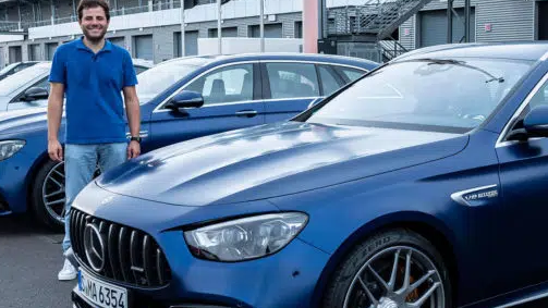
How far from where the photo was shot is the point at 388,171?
3.44 metres

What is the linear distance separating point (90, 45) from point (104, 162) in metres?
0.77

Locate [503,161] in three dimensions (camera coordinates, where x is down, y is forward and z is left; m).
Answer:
(0.04, 3.79, -1.09)

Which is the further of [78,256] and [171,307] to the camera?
[78,256]

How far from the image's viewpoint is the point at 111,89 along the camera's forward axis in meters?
5.32

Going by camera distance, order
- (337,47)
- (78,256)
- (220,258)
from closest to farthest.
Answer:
1. (220,258)
2. (78,256)
3. (337,47)

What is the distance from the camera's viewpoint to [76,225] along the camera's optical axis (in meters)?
3.77

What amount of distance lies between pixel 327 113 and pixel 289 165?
1297 millimetres

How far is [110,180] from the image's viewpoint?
3977 millimetres

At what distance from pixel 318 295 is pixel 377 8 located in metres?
28.7

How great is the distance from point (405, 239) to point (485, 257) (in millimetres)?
528

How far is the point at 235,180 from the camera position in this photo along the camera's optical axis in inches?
134

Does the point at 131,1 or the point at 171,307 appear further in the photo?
the point at 131,1

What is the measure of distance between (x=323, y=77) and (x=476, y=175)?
14.5 ft

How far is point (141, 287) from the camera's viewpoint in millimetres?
3285

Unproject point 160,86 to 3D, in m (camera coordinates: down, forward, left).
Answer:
(-0.60, 7.35, 1.01)

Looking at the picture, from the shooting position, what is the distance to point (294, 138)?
13.3 ft

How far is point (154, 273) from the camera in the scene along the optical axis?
127 inches

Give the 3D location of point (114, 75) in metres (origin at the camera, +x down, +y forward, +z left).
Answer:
(-0.51, 5.32, 1.03)

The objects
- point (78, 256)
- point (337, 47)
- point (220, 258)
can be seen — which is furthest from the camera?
point (337, 47)

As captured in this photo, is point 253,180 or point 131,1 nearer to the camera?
point 253,180

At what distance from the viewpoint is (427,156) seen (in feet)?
11.8

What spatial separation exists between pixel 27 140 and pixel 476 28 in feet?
96.0
